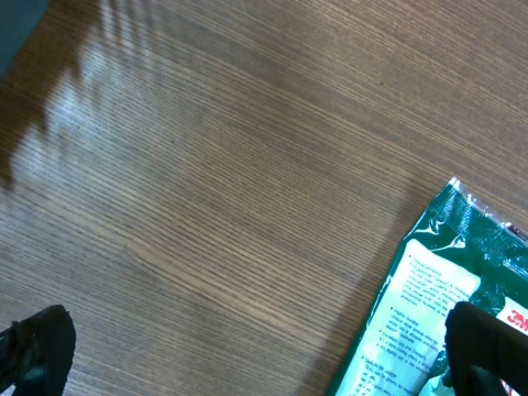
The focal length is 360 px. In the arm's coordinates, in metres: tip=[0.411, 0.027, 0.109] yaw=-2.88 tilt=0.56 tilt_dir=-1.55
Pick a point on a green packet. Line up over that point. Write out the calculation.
Green packet: pixel (469, 259)
Where the gripper would land: (229, 271)
Error right in the image ≈ 0.153 m
Error up in the image ≈ 0.008 m
Image right, in the arm's axes = (cos(yaw), sin(yaw)) = (cos(-2.88), sin(-2.88)) = (-0.966, -0.259)
Image up, in the arm's axes = (-sin(yaw), cos(yaw)) = (0.259, -0.966)
Move = error right × image right + error up × image up = 0.153 × (-0.966, -0.259) + 0.008 × (0.259, -0.966) = (-0.146, -0.047) m
New position = tip + move = (0.411, 0.027) + (-0.146, -0.047) = (0.265, -0.020) m
Distance to move = √((-0.146)² + (-0.047)²) = 0.153 m
Lined up before moving (within 0.02 m)? 0.153 ≥ 0.02, so no
